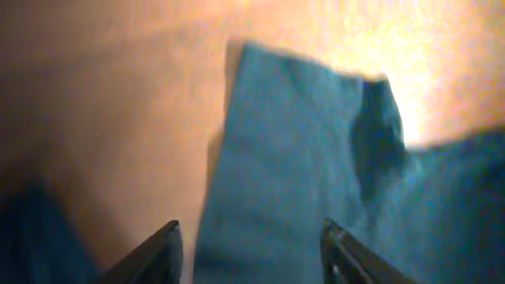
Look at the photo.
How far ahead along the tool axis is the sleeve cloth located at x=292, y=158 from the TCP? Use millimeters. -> The sleeve cloth located at x=292, y=158: 98 millimetres.
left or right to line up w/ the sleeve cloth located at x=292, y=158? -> Confirmed: right.
